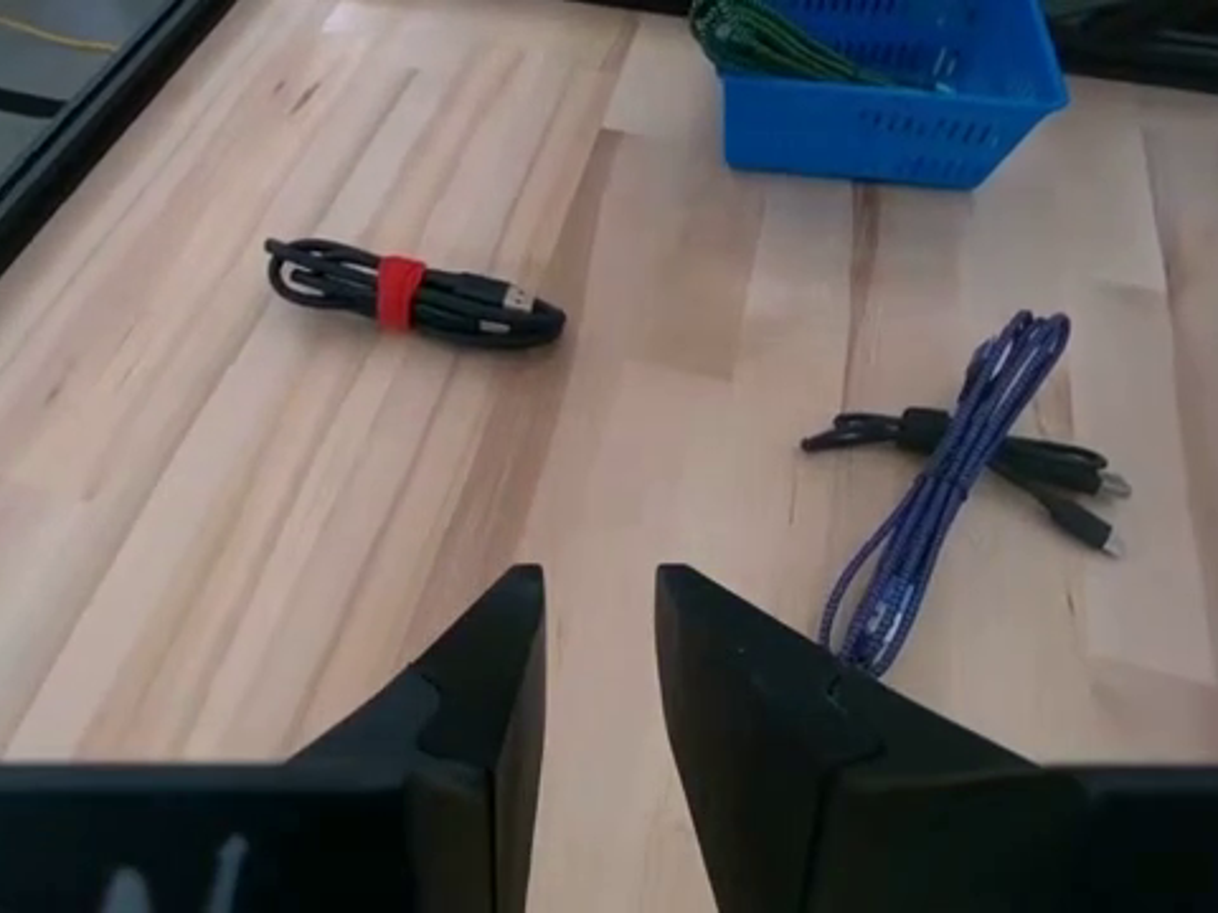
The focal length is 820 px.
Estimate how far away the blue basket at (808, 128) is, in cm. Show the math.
Real size ≈ 14.6 cm
Opposite edges: (724, 93), (1067, 93)
Apparent size = 1067 − 724 = 343 px
Distance = focal length × real size / apparent size = 820 × 14.6 / 343 = 34.9 cm
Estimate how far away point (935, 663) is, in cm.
27.9
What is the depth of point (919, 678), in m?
0.277
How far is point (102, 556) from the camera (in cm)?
30.3
